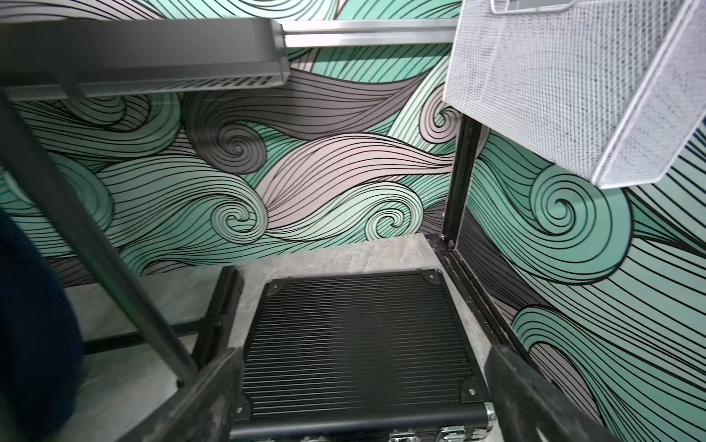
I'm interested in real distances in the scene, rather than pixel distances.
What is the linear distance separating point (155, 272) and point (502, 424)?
2.249ft

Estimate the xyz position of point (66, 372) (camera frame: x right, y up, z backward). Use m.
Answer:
(-0.375, -0.183, -0.317)

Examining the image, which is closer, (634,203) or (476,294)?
(634,203)

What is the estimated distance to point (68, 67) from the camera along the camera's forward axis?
236 millimetres

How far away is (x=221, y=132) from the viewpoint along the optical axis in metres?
0.436

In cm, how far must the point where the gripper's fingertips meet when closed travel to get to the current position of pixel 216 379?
5.1

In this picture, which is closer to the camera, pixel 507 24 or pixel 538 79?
pixel 538 79

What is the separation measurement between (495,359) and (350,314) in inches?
11.16

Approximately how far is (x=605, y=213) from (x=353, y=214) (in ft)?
1.314

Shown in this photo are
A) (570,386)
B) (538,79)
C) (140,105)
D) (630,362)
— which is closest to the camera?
(538,79)

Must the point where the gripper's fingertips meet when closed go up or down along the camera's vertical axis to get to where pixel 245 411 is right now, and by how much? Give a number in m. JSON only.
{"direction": "down", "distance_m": 0.142}

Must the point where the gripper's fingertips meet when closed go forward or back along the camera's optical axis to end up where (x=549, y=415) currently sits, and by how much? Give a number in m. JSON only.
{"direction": "back", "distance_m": 0.031}

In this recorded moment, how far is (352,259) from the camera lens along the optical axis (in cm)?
53.1

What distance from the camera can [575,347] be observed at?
0.326 metres

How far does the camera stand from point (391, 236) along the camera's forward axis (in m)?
0.599

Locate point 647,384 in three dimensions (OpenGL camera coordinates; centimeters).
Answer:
(29.4, -15.8, -25.2)

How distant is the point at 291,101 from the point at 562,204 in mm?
428

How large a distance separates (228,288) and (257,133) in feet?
0.859

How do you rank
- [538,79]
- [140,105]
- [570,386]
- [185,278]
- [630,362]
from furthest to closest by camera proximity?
[185,278]
[140,105]
[570,386]
[630,362]
[538,79]

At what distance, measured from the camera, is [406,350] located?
0.312m

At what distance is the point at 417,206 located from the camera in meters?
0.568

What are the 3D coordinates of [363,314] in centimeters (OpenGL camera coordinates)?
(0.6, -12.8, -35.5)

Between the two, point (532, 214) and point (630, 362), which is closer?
point (630, 362)

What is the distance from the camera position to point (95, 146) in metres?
0.418

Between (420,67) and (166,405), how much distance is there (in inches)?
18.87

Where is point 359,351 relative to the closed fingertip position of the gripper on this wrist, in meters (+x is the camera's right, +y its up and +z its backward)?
(0.000, -0.105, -0.218)

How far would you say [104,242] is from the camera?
20.7 cm
